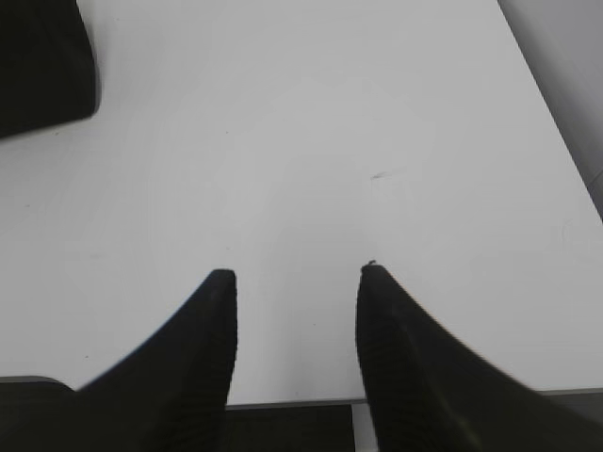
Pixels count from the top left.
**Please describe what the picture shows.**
The picture shows a mostly bare white surface with a few small dark marks, two dark gripper fingers reaching in from the bottom edge, and part of a black object in the upper left corner.

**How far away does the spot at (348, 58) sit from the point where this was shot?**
~46.7 cm

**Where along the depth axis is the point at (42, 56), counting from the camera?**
~35.5 cm

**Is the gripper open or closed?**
The gripper is open.

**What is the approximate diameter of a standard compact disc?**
About 12 centimetres.

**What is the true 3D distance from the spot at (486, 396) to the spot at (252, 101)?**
~39.5 cm

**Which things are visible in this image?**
A white surface, two dark gripper fingers and part of a black object are visible.

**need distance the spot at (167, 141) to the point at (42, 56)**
~11.0 cm

